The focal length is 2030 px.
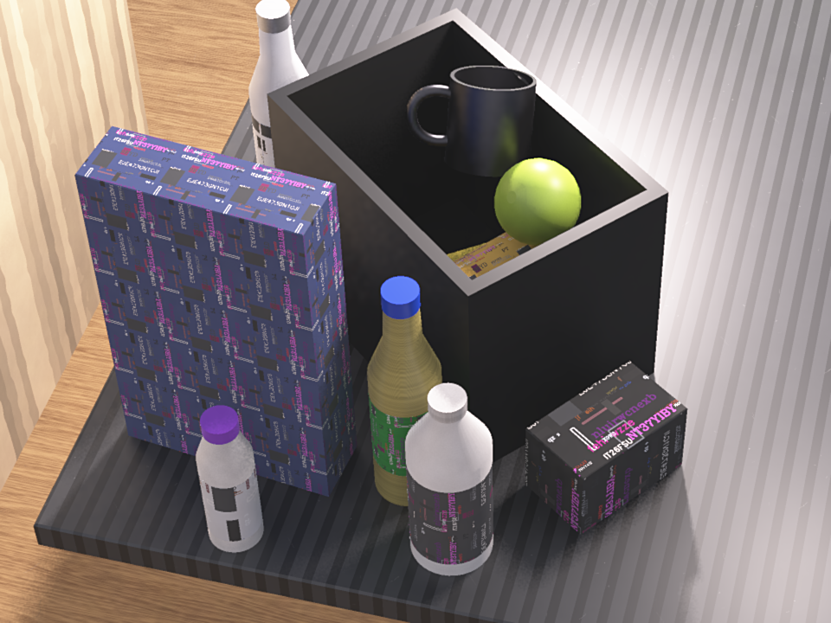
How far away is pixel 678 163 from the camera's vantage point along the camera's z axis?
6.548 ft

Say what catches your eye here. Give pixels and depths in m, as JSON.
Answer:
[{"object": "bottle", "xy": [398, 384], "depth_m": 1.606}]

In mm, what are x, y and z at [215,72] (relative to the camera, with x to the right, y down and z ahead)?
(-303, -363, 3073)

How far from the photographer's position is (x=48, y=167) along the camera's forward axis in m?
2.49

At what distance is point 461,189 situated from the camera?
1951 millimetres

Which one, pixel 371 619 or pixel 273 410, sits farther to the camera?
pixel 371 619

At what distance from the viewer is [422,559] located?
1660 mm

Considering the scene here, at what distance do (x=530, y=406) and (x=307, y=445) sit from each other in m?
0.19

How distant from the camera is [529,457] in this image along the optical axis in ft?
5.55

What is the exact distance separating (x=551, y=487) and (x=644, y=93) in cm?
54.8

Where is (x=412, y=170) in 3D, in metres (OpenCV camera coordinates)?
(-0.003, -0.132, 1.904)

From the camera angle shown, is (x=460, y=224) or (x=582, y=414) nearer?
(x=582, y=414)

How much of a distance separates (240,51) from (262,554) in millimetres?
1552

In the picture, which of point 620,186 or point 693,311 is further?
point 693,311

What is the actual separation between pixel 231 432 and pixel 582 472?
28.5 centimetres

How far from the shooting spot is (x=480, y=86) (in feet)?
5.80

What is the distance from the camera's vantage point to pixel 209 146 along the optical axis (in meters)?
2.96

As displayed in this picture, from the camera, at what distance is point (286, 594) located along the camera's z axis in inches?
66.23
